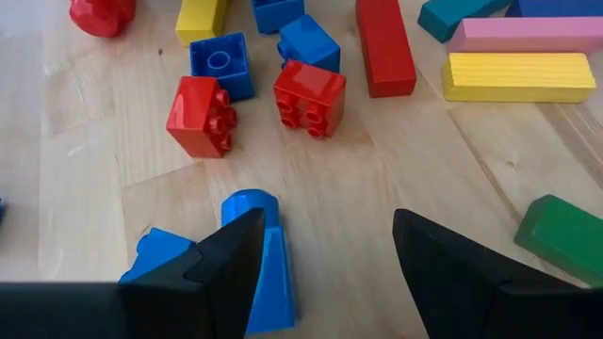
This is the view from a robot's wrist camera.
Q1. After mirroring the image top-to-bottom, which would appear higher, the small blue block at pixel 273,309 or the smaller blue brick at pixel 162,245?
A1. the small blue block

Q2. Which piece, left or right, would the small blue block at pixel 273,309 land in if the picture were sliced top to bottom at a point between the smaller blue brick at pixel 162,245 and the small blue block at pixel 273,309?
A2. right

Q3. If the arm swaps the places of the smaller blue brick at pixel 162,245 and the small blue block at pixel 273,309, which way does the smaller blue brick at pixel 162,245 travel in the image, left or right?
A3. right

